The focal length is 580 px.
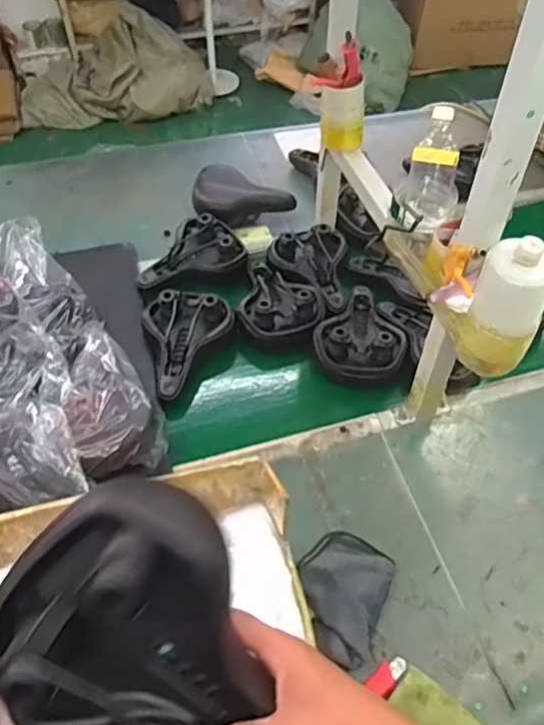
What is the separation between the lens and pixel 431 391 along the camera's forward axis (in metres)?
1.03

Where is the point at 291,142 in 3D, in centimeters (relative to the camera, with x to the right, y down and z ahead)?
(5.8, -64.1, 163.9)

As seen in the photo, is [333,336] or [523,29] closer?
[523,29]

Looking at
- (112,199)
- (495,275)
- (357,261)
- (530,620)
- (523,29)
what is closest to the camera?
(523,29)

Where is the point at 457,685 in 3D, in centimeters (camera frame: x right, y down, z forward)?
(25.4, 43.6, 83.4)

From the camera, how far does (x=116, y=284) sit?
50.45 inches

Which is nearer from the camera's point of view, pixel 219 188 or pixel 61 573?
pixel 61 573

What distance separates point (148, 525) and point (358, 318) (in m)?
0.84

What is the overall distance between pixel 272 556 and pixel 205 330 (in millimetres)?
466

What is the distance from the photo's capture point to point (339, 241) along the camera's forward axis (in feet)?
4.25

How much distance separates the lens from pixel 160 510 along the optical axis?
0.43 metres

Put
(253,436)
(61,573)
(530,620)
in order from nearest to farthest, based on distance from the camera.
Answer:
1. (61,573)
2. (530,620)
3. (253,436)

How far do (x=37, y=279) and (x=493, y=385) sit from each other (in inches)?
36.08

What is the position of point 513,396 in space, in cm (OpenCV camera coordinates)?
(46.7, 6.4, 111.9)

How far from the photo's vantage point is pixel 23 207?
1.44 meters

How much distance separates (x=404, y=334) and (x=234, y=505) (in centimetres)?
49.0

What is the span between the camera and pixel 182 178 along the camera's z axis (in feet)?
4.90

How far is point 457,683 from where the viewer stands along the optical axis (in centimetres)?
83.5

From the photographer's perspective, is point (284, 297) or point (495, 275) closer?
point (495, 275)

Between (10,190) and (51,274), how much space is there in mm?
383

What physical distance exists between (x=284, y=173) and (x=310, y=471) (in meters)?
0.88

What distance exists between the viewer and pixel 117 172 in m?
1.51

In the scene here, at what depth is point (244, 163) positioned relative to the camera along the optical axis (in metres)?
1.56
